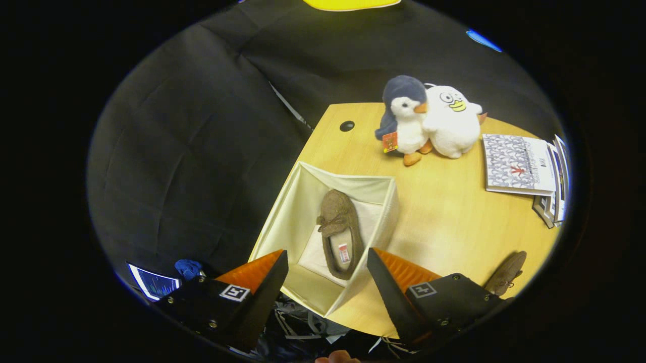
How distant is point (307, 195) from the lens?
36.1 centimetres

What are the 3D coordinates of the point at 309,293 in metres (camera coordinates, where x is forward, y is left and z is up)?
(0.233, 0.032, -0.212)

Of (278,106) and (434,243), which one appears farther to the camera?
(278,106)

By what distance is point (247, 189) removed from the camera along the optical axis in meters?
0.83

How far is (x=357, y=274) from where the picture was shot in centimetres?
18.3

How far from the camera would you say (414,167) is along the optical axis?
1.232 feet

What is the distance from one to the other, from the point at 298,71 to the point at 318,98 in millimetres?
193

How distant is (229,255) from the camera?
849 mm

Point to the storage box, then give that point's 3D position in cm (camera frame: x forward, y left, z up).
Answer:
(282, 212), at (31.2, 8.7, -5.3)

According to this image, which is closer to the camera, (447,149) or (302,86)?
(447,149)

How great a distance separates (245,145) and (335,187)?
0.63 m

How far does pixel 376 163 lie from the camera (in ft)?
1.43

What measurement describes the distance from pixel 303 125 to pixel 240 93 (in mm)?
459

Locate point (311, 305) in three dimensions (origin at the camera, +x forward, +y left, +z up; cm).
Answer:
(18.9, 2.4, -20.3)

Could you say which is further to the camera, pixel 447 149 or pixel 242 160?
pixel 242 160

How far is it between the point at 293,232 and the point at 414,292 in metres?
0.32

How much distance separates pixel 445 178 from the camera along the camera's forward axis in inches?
12.72

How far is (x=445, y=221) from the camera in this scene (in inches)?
11.32

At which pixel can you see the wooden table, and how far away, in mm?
(454, 217), 280 mm
